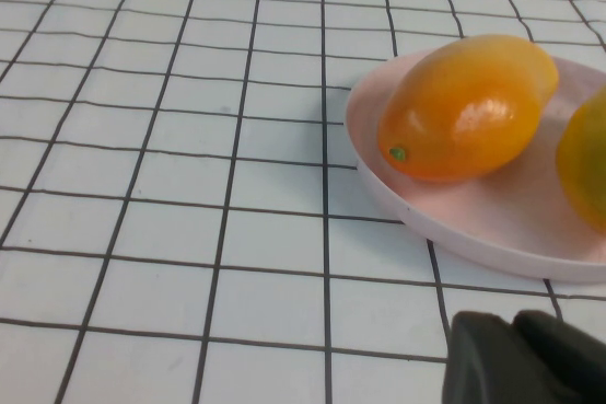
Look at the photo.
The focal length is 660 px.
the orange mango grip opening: 0.066 meters.
